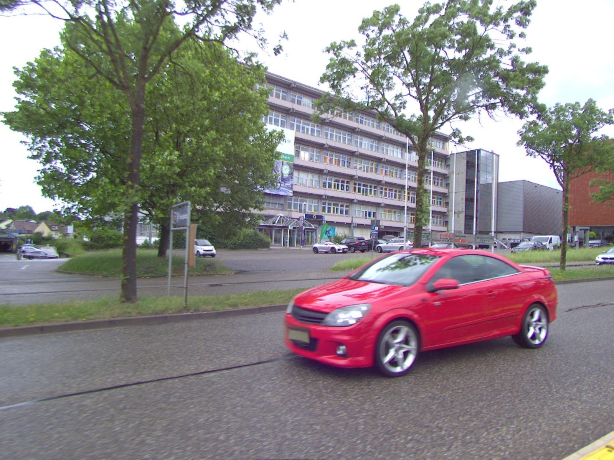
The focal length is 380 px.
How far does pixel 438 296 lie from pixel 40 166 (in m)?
19.5

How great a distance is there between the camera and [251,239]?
46.8 meters

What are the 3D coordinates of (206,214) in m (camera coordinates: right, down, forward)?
(-4.61, -0.68, 17.10)

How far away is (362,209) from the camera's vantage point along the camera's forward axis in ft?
242

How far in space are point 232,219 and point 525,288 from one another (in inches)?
637

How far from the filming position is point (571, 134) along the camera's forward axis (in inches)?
649

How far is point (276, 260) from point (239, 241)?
74.9ft

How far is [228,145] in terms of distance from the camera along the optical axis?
16989 millimetres

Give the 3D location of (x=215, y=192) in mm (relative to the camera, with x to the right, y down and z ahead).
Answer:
(-4316, -1694, 17577)

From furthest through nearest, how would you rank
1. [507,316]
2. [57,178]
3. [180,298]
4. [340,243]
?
[340,243], [57,178], [180,298], [507,316]

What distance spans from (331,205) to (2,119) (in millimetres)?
53976

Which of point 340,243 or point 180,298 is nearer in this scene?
point 180,298

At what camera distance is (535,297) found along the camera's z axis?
554 centimetres

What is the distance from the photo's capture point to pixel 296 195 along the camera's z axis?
6378 centimetres

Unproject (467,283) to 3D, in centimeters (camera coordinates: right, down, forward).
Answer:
(211, 67, 503)

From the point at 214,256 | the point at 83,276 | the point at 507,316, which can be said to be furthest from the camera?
the point at 214,256

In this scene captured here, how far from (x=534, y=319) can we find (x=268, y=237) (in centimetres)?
4334

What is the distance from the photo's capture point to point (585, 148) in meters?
18.0

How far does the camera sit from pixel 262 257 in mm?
26517

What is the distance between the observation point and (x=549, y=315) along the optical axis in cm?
578

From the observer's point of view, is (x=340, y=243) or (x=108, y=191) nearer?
(x=108, y=191)

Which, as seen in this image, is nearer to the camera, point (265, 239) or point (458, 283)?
point (458, 283)

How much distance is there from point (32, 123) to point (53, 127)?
1.27 m
